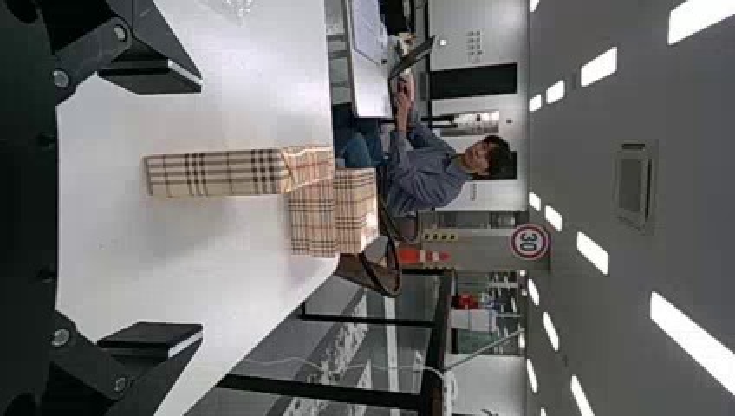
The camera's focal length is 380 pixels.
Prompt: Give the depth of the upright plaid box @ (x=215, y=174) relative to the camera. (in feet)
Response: roughly 0.8 feet

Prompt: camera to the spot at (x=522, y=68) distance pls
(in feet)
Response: roughly 31.1 feet

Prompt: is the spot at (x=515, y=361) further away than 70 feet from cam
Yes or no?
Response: no

